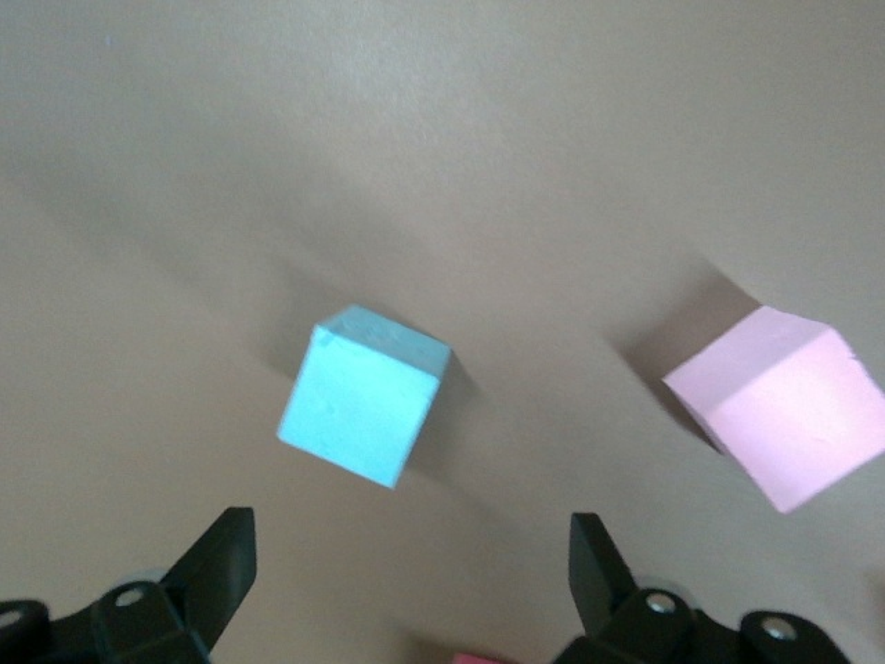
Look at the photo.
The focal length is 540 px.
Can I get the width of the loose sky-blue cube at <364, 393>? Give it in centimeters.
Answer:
6.0 cm.
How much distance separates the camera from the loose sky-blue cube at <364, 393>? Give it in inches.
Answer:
9.5 in.
